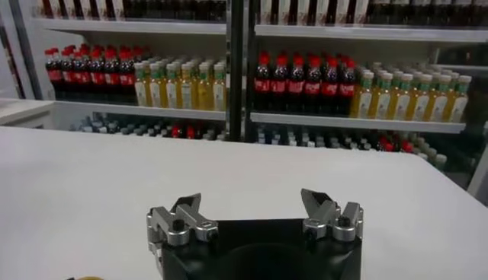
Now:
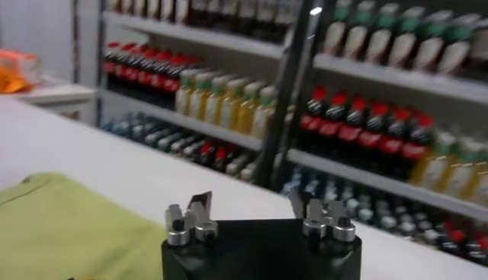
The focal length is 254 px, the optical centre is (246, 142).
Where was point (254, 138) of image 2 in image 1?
[217, 111]
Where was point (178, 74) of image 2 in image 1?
[131, 67]
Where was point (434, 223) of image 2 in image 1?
[372, 143]
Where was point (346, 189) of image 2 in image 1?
[303, 135]
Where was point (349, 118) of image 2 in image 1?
[293, 74]
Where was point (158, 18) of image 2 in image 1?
[94, 16]
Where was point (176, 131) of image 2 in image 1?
[140, 124]
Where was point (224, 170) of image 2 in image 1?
hidden
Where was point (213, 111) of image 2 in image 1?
[174, 95]
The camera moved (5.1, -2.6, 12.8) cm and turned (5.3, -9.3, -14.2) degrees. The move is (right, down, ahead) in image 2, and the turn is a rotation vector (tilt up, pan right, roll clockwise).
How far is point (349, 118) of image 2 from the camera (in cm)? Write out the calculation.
Same point in image 1: (293, 74)
Lens distortion: small
Without the rotation = (293, 74) rotated by (-5.3, 9.3, 14.2) degrees = (349, 115)
Disparity in y = 115 - 118 = -3 px, too small to triangulate
Depth by eye: about 90.6 cm
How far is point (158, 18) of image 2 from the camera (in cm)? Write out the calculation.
Same point in image 1: (94, 16)
Lens distortion: small
Without the rotation = (94, 16) rotated by (-5.3, 9.3, 14.2) degrees = (178, 27)
Disparity in x = 178 - 158 = 20 px
Pixels from centre = 178 - 246 = -68 px
Depth = (focal length * move right - pixels from centre * move ahead) / disparity = (254 * 5.1 - (-68) * 12.8) / 20 = (1295.4 - (-870.4)) / 20 = 2165.8 / 20 = 108.3 cm
